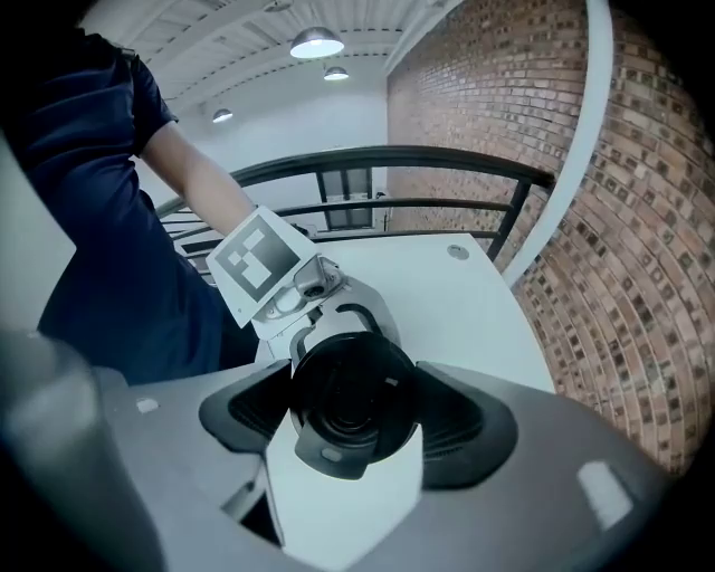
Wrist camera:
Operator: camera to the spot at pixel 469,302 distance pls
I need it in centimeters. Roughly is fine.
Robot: about 34 centimeters
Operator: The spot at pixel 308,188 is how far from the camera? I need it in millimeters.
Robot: about 3772 millimeters
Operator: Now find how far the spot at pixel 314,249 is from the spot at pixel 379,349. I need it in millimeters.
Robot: about 90 millimeters
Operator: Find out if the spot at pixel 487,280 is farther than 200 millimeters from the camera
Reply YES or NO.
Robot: YES
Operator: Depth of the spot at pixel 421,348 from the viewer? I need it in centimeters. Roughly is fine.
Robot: about 29 centimeters
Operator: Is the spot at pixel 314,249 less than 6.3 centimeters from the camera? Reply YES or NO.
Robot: NO
